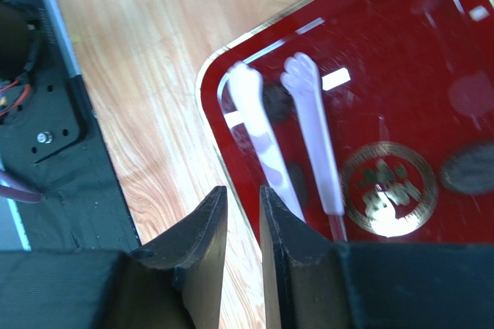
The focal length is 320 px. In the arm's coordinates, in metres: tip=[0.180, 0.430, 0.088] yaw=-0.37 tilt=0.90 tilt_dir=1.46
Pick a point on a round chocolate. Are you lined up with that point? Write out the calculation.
Round chocolate: at (479, 171)
Where the gripper would land if lowered vertically: (274, 180)
Error right in the image ≈ 0.114 m
Error up in the image ≈ 0.009 m
Image right, in the arm's axes = (cos(yaw), sin(yaw)) = (cos(-0.37), sin(-0.37)) = (0.932, -0.362)
Image up, in the arm's axes = (-sin(yaw), cos(yaw)) = (0.362, 0.932)
Move = error right × image right + error up × image up = 0.114 × (0.932, -0.362) + 0.009 × (0.362, 0.932) = (0.110, -0.033) m
Goal = tip + move = (0.180, 0.430) + (0.110, -0.033) = (0.290, 0.397) m
Distance to move = √(0.110² + (-0.033)²) = 0.115 m
Lined up (within 0.02 m)? 0.115 ≥ 0.02, so no
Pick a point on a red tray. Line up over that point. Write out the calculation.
Red tray: at (438, 95)
Where the gripper would land if lowered vertically: (274, 180)
Error right in the image ≈ 0.096 m
Error up in the image ≈ 0.050 m
Image right, in the arm's axes = (cos(yaw), sin(yaw)) = (cos(-0.37), sin(-0.37)) = (0.932, -0.362)
Image up, in the arm's axes = (-sin(yaw), cos(yaw)) = (0.362, 0.932)
Move = error right × image right + error up × image up = 0.096 × (0.932, -0.362) + 0.050 × (0.362, 0.932) = (0.108, 0.012) m
Goal = tip + move = (0.180, 0.430) + (0.108, 0.012) = (0.288, 0.442) m
Distance to move = √(0.108² + 0.012²) = 0.109 m
Lined up before moving (within 0.02 m)? 0.109 ≥ 0.02, so no
